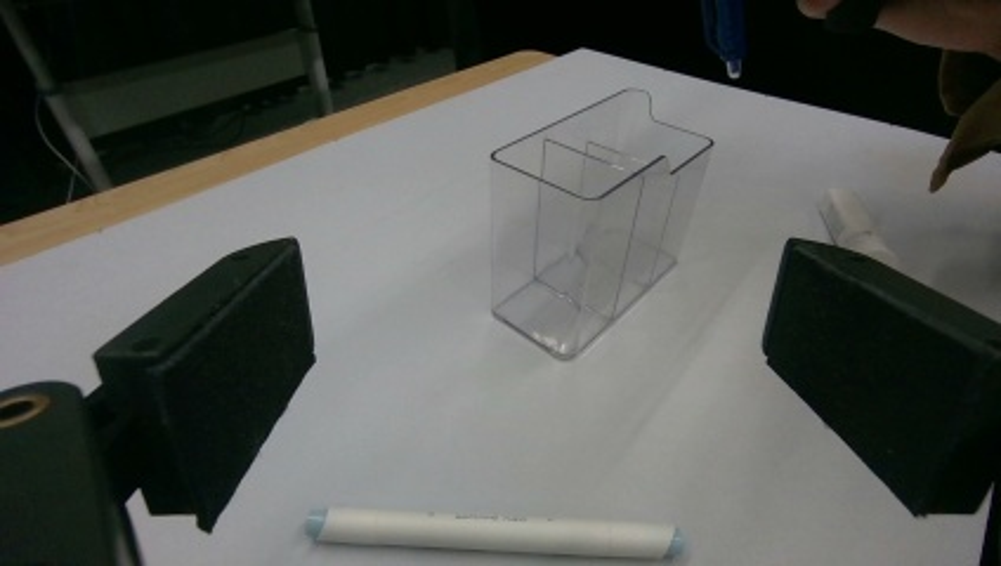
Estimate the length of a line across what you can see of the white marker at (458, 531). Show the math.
Actual span ≈ 14.9 cm
Opposite edges: (307, 524), (682, 543)
Apparent span = √((682 - 307)² + (543 - 524)²) = 375 px
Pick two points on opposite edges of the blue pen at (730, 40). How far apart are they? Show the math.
Actual span ≈ 1.7 cm
Opposite edges: (707, 40), (744, 40)
Apparent span = 744 - 707 = 37 px
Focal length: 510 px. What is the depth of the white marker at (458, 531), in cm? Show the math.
Distance from the camera = focal length × actual span / apparent span = 510 × 14.9 / 375 = 20.3 cm
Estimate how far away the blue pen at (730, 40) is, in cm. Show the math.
Distance from the camera = focal length × actual span / apparent span = 510 × 1.7 / 37 = 23.4 cm
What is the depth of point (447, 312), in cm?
30.8
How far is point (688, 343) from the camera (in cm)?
29.1
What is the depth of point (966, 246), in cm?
36.2
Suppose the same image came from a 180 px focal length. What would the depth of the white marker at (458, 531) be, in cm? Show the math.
Distance from the camera = focal length × actual span / apparent span = 180 × 14.9 / 375 = 7.2 cm
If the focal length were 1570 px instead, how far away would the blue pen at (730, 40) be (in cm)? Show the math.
Distance from the camera = focal length × actual span / apparent span = 1570 × 1.7 / 37 = 72.1 cm
